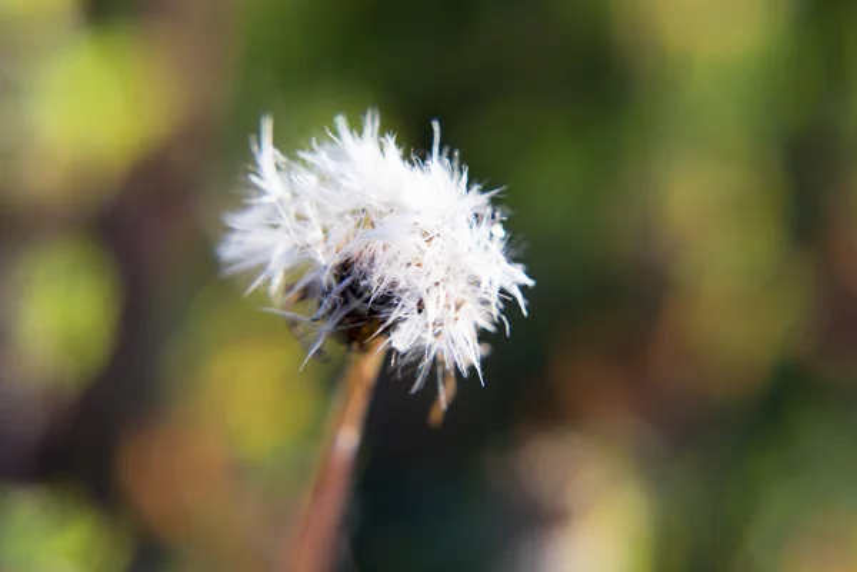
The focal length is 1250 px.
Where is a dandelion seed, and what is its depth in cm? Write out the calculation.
Location: (376, 246)
Endpoints: (250, 180), (524, 312)
Size in pixels = sqrt((524 - 250)^2 + (312 - 180)^2) = 304 px
Actual size ≈ 1.7 cm
Depth = focal length * actual size / size in pixels = 1250 * 1.7 / 304 = 7.0 cm
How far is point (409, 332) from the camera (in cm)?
6.8
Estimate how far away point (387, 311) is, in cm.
6.8
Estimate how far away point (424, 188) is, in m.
0.069
